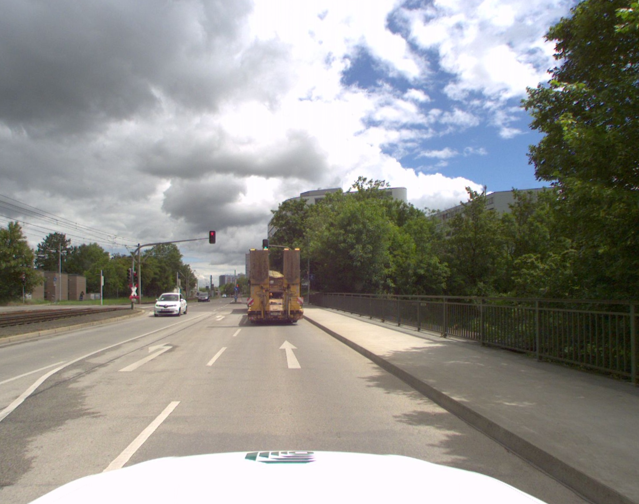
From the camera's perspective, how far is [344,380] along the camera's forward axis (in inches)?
279

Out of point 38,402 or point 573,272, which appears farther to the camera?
point 573,272

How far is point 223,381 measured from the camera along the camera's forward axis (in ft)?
23.1

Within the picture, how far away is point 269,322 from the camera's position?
2106cm

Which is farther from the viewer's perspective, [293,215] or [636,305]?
[293,215]

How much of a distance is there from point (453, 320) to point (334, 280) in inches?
993

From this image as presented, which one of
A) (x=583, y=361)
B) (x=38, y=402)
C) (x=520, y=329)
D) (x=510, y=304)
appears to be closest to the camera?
(x=38, y=402)

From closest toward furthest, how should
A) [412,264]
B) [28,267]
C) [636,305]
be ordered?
[636,305] → [412,264] → [28,267]

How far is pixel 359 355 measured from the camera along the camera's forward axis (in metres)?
9.91

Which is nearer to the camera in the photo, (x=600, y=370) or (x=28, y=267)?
(x=600, y=370)

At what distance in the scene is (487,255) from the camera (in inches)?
1546

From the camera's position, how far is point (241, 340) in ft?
43.6

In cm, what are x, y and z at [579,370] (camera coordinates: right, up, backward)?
(427, -197, -737)

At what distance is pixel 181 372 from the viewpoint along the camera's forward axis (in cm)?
779

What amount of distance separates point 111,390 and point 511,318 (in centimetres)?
807

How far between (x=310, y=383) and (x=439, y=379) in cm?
202

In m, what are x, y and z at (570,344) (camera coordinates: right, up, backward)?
(4.39, -1.64, -7.89)

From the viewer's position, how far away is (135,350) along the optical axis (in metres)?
10.9

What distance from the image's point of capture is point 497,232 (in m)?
38.8

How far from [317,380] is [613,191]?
16.8 ft

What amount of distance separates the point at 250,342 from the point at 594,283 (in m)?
8.62

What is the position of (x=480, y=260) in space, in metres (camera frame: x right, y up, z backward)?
(15.07, -0.95, -42.42)

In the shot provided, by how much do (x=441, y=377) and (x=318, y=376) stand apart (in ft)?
6.76
